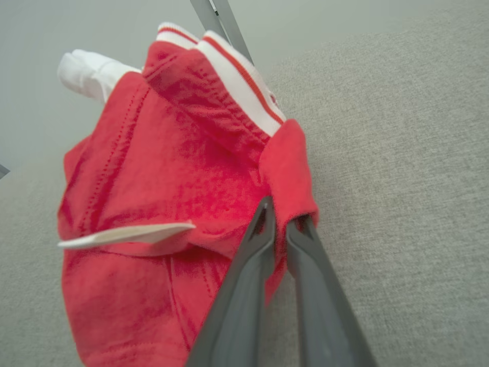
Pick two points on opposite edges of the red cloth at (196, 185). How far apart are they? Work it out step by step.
Actual span ≈ 15.9 cm
Edge pixels: (78, 350), (267, 89)
Span in pixels = √((267 − 78)² + (350 − 89)²) = 322 px
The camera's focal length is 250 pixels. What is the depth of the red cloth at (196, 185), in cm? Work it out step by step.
Distance = focal length × actual span / span in pixels = 250 × 15.9 / 322 = 12.3 cm
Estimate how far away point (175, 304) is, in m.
0.117
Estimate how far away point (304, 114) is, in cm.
21.4
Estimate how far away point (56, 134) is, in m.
0.813
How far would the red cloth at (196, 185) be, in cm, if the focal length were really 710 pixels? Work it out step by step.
Distance = focal length × actual span / span in pixels = 710 × 15.9 / 322 = 35.1 cm
